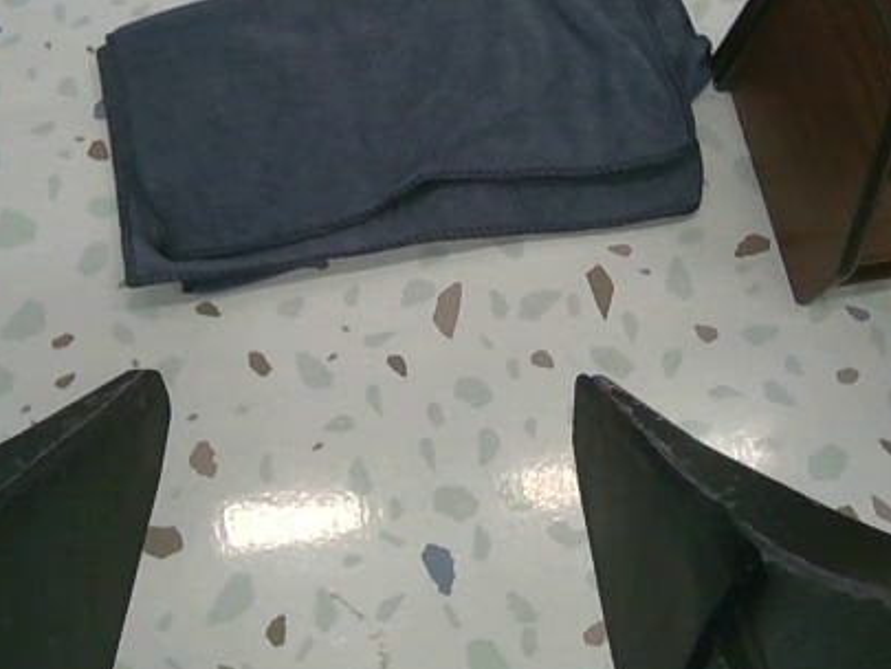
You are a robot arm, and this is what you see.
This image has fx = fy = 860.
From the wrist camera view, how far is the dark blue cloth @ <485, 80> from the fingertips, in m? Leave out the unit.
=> 0.32
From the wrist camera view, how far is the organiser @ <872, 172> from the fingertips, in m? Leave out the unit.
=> 0.26
